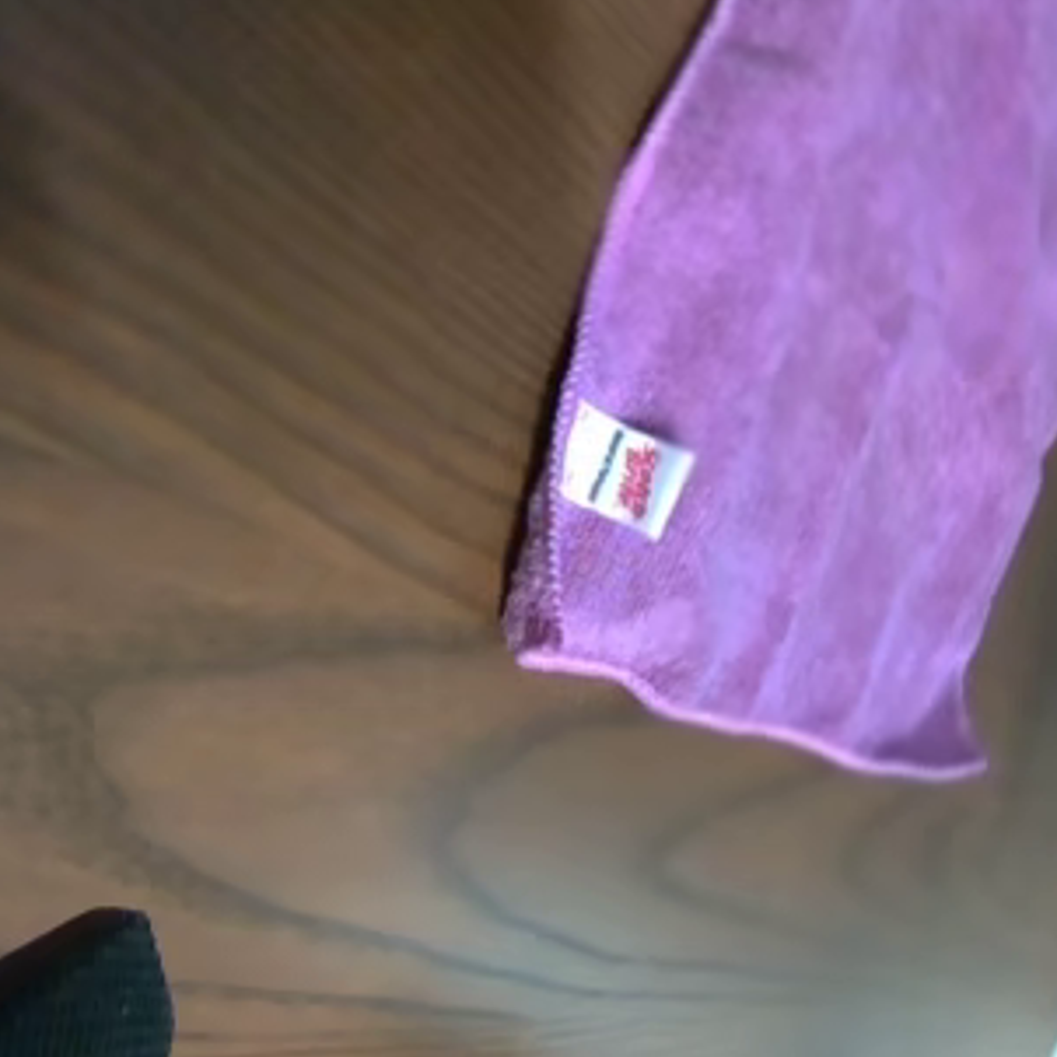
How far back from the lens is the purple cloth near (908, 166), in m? about 0.322 m
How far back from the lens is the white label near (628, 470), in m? about 0.258 m
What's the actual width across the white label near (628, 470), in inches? about 0.8 in
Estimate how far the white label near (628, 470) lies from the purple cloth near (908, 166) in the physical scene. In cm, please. about 13.5 cm
